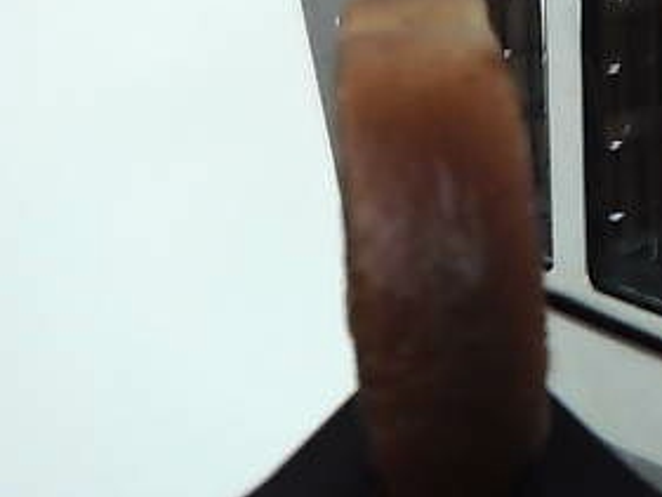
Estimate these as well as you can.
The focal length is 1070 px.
What's the camera's distance to the spot at pixel column 1, row 436? I need it in cm. Roughly is fine. Answer in JSON.
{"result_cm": 77}
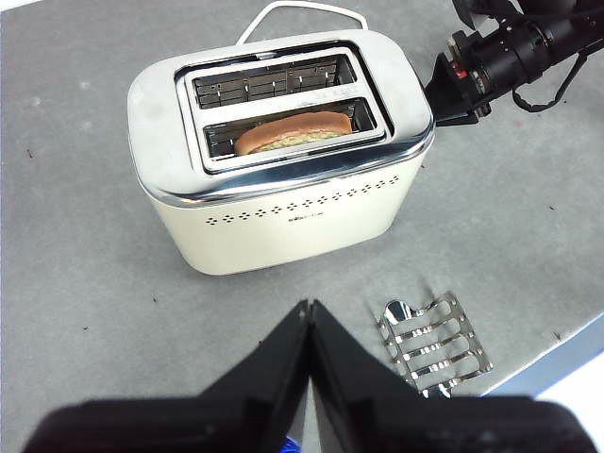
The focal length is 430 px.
What's the camera's distance to the spot at pixel column 323, row 41? I need it in cm. Roughly is fine. Answer in JSON.
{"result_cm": 39}
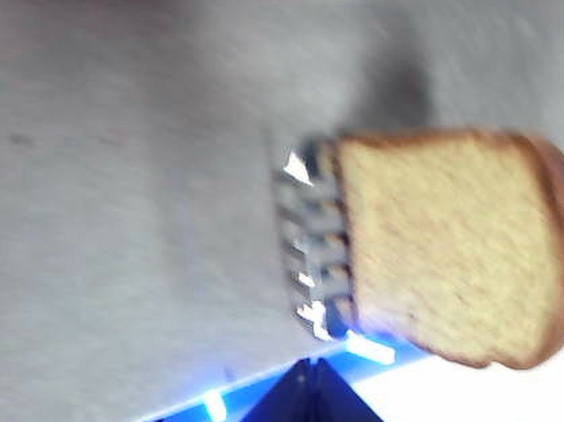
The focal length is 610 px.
What's the camera's distance to the spot at pixel column 198, row 51? I need it in cm. Roughly is fine. Answer in JSON.
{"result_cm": 32}
